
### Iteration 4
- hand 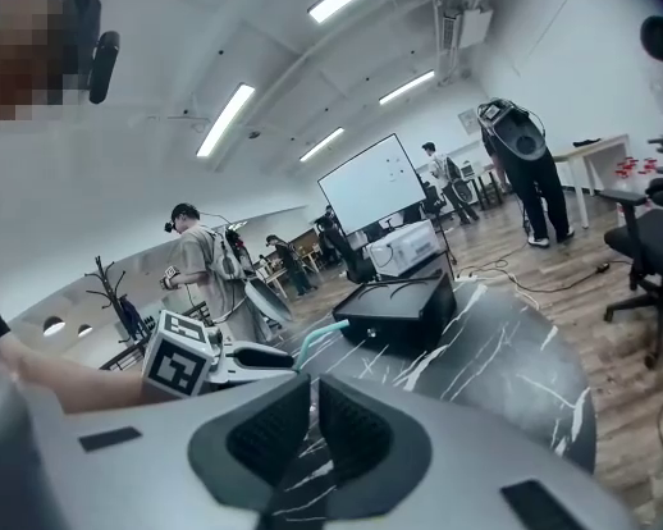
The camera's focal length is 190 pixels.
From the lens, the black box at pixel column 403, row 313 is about 13.1 in away.
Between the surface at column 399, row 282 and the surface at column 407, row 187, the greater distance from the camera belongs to the surface at column 407, row 187.
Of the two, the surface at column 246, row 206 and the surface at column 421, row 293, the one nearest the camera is the surface at column 421, row 293.

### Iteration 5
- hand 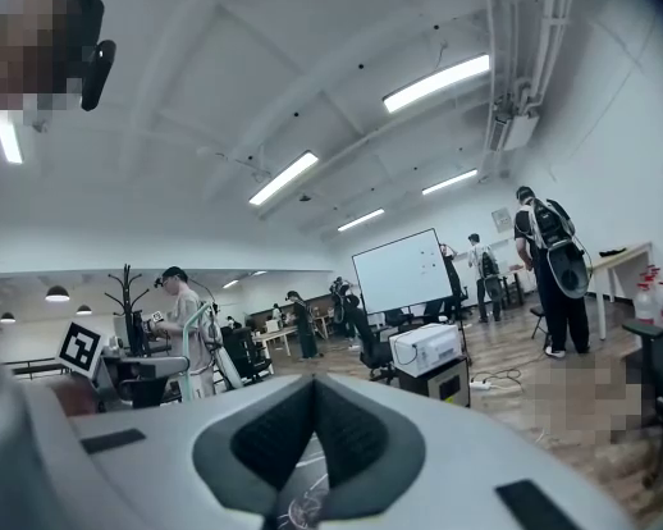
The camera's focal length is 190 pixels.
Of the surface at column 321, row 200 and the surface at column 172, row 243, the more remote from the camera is the surface at column 321, row 200.
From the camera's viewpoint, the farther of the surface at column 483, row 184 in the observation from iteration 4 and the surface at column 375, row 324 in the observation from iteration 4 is the surface at column 483, row 184 in the observation from iteration 4.
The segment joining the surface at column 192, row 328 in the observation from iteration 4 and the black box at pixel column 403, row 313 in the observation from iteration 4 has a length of 13.0 in.
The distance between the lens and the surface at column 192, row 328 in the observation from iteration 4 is 7.7 in.
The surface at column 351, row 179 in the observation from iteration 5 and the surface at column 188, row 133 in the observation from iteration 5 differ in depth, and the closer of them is the surface at column 188, row 133 in the observation from iteration 5.
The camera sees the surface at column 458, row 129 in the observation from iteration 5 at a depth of 115.9 in.
